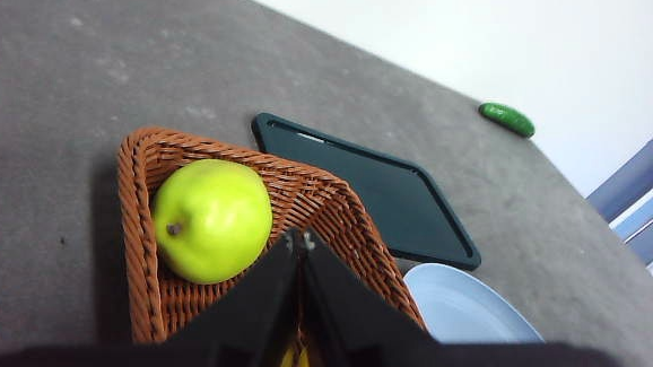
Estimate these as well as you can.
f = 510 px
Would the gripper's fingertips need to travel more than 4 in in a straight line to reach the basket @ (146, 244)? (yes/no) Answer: yes
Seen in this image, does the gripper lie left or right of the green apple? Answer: right
